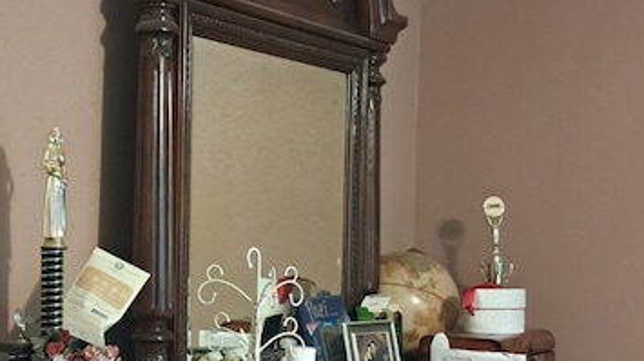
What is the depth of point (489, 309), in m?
2.812
